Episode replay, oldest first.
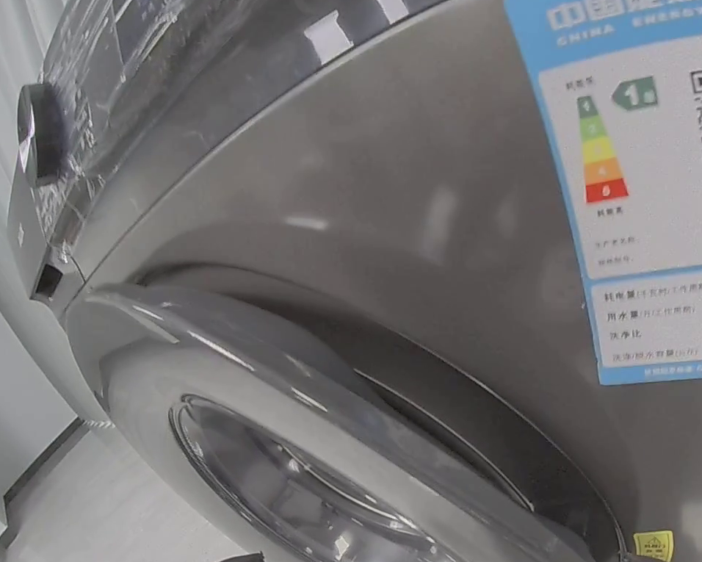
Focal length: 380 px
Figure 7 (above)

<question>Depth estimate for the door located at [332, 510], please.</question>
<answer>approx. 16 inches</answer>
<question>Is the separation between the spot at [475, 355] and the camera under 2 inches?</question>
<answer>no</answer>
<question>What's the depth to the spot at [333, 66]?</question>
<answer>approx. 4 inches</answer>
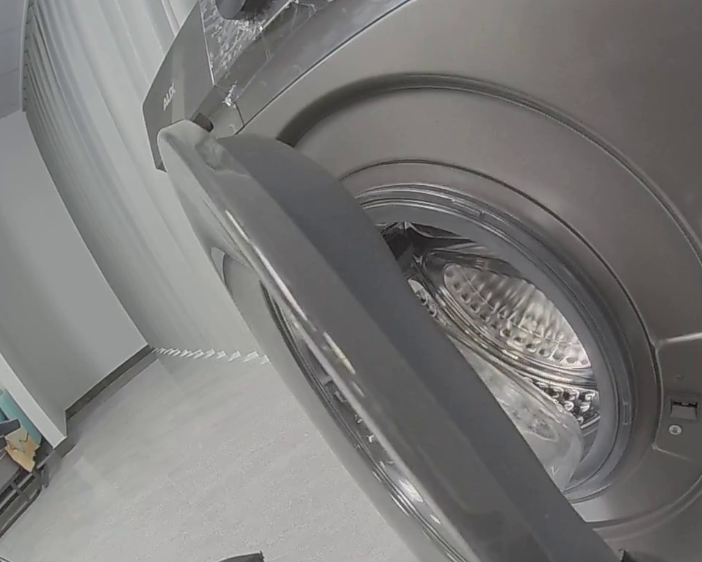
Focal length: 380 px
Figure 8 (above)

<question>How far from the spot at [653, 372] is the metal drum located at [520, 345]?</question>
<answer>approx. 15 inches</answer>
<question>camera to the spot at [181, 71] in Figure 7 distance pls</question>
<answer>approx. 5 inches</answer>
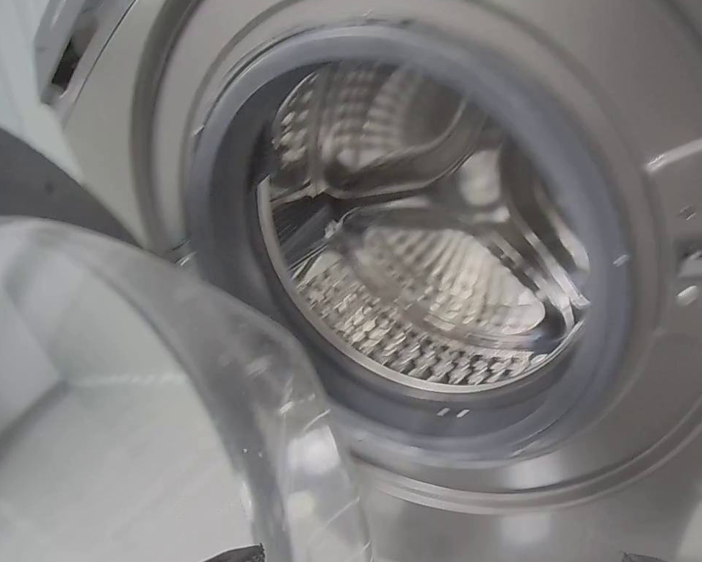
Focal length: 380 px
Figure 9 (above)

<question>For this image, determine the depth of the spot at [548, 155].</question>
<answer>approx. 6 inches</answer>
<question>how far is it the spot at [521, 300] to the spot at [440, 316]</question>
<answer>approx. 5 inches</answer>
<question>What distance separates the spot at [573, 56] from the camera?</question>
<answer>approx. 5 inches</answer>
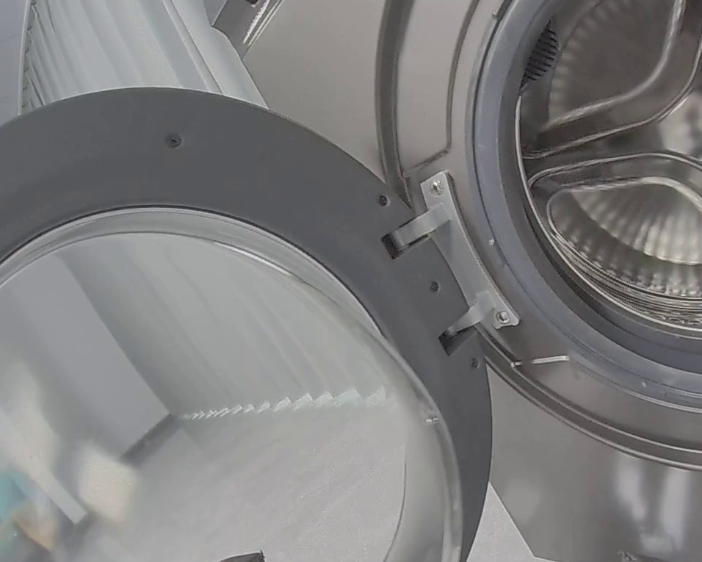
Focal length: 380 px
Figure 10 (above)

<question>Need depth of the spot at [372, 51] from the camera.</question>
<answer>approx. 10 inches</answer>
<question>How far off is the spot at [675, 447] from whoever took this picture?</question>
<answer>approx. 8 inches</answer>
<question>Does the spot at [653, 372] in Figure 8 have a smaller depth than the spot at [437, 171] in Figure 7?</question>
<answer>no</answer>
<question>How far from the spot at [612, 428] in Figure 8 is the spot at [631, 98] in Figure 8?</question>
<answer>approx. 8 inches</answer>
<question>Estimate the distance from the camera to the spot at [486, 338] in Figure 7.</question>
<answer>approx. 5 inches</answer>
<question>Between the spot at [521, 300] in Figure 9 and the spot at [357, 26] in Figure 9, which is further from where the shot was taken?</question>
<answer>the spot at [521, 300] in Figure 9</answer>
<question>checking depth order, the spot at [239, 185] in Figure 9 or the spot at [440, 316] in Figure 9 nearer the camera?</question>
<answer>the spot at [239, 185] in Figure 9</answer>
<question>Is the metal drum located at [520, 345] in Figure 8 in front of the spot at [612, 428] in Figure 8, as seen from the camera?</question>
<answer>no</answer>
